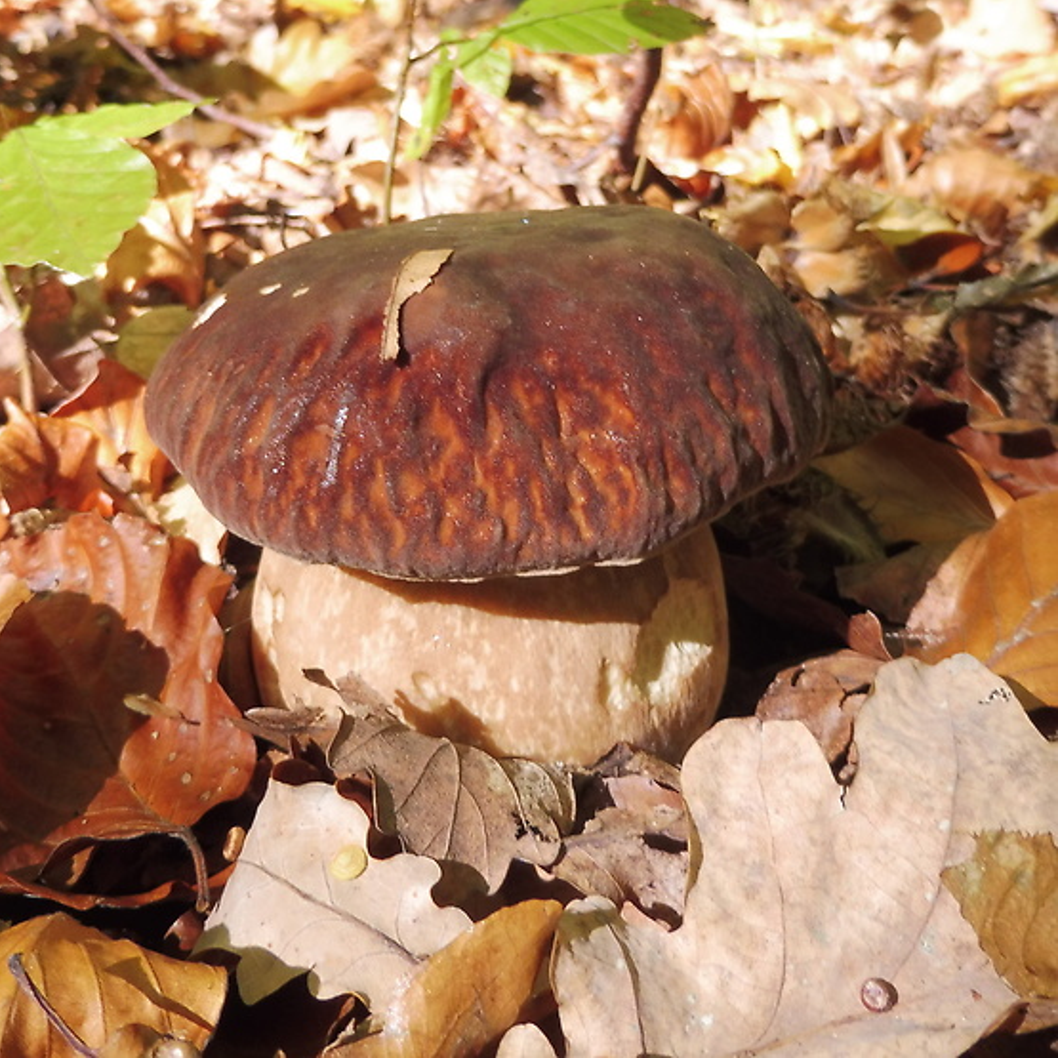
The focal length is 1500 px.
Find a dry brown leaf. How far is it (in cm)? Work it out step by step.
Position in the image: (172, 628)
Edges: (92, 517), (225, 799)
Apparent size = sqrt((225 - 92)^2 + (799 - 517)^2) = 312 px
Real size: about 6.2 cm
Depth = focal length * real size / apparent size = 1500 * 6.2 / 312 = 29.8 cm
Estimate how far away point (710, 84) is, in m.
0.531
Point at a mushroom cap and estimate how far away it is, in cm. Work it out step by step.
Position in the image: (490, 395)
Edges: (147, 418), (822, 366)
Apparent size = sqrt((822 - 147)^2 + (418 - 366)^2) = 677 px
Real size: about 11.5 cm
Depth = focal length * real size / apparent size = 1500 * 11.5 / 677 = 25.5 cm
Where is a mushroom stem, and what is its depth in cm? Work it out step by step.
Position in the image: (511, 649)
Edges: (256, 637), (725, 660)
Apparent size = sqrt((725 - 256)^2 + (660 - 637)^2) = 470 px
Real size: about 8.9 cm
Depth = focal length * real size / apparent size = 1500 * 8.9 / 470 = 28.4 cm
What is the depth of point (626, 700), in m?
0.285
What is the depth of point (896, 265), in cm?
42.7
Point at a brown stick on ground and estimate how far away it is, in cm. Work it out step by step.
Position in the image: (637, 111)
Edges: (620, 174), (654, 48)
Apparent size = sqrt((654 - 620)^2 + (174 - 48)^2) = 131 px
Real size: about 3.9 cm
Depth = focal length * real size / apparent size = 1500 * 3.9 / 131 = 44.7 cm
